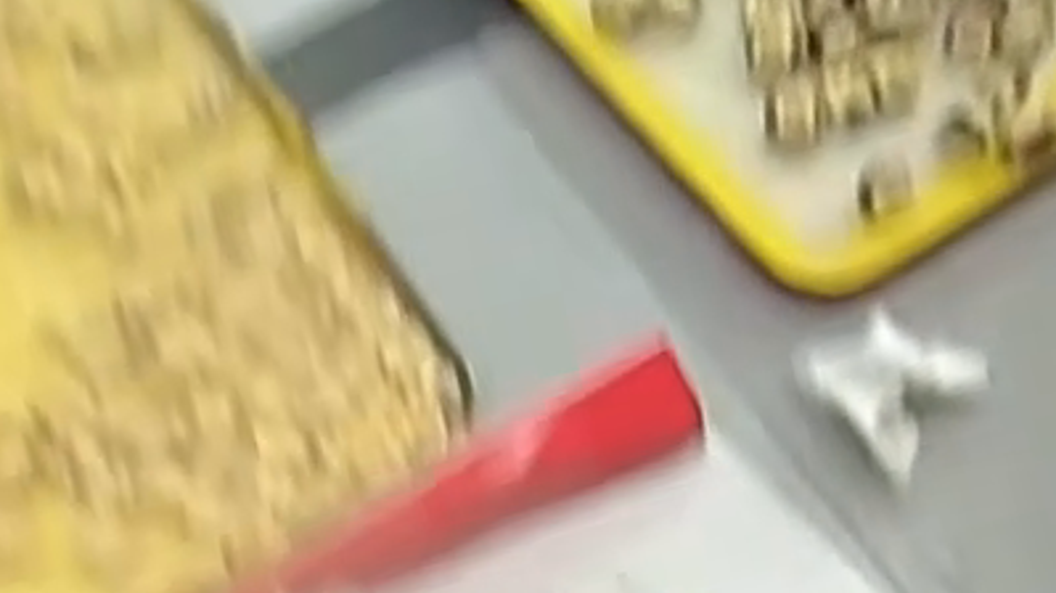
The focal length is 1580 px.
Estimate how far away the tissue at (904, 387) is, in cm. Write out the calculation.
Edges: (796, 352), (910, 479)
Actual size ≈ 4.6 cm
Size in pixels = √((910 − 796)² + (479 − 352)²) = 171 px
Depth = focal length × actual size / size in pixels = 1580 × 4.6 / 171 = 42.5 cm
